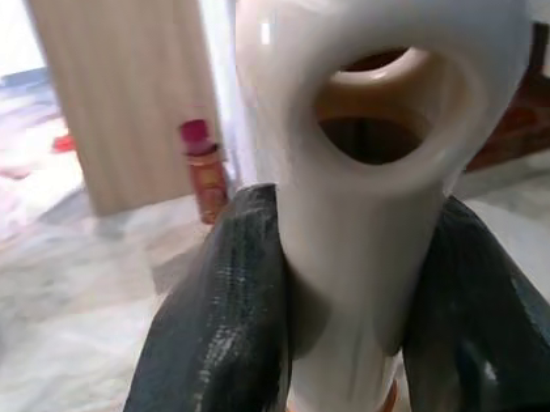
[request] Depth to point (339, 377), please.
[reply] 89 mm
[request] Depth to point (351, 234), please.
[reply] 63 mm
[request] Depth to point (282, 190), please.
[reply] 65 mm
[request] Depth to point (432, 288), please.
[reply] 72 mm
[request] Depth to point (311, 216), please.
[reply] 64 mm
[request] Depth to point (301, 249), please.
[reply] 69 mm
